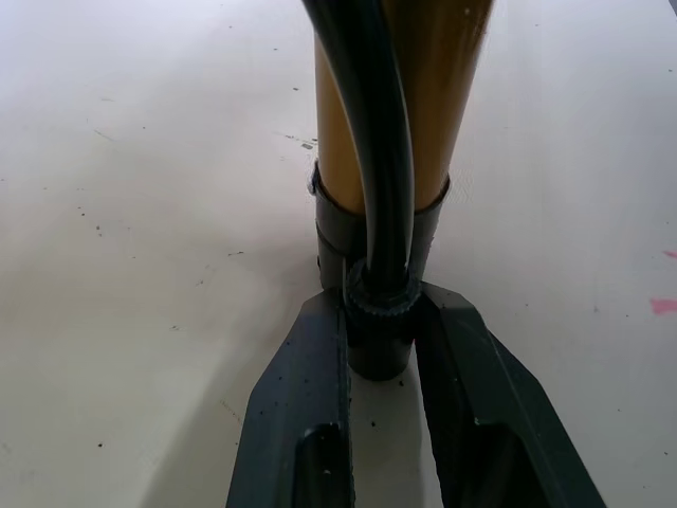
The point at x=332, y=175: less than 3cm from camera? No
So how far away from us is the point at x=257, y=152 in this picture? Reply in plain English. The point at x=257, y=152 sits about 14.3cm away.
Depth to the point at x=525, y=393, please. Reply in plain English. Maybe 6.4cm.
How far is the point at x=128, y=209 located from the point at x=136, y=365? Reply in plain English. About 5.3cm.
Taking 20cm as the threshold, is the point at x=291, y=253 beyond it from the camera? No
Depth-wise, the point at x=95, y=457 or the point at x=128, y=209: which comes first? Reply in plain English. The point at x=95, y=457 is closer to the camera.
